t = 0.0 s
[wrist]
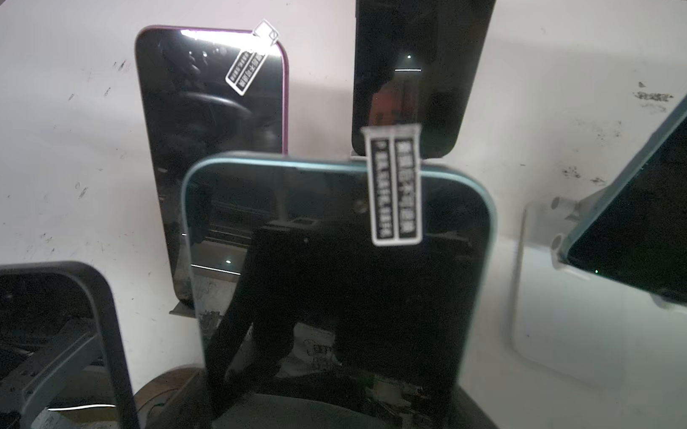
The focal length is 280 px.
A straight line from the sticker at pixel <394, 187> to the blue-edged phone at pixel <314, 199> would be 1.8 centimeters long.
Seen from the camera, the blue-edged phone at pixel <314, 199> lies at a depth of 6.5 centimeters.
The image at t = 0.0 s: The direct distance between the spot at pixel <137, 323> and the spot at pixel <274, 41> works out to 20.7 centimeters.
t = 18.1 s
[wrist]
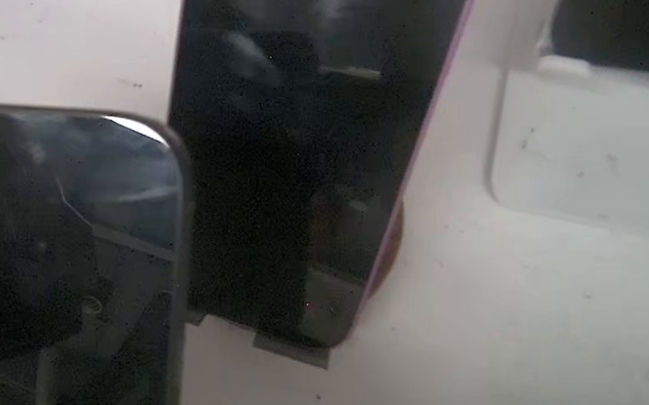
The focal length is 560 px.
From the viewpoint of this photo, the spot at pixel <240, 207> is 17.5 centimeters away.
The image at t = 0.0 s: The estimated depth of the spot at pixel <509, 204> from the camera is 24.4 centimeters.
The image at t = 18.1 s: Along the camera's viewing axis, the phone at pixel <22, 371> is 9.8 centimeters out.
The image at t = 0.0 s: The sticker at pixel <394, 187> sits 6.1 centimeters from the camera.
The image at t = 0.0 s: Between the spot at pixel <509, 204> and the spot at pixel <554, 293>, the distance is 7.0 centimeters.
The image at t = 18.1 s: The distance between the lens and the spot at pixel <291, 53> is 16.1 centimeters.
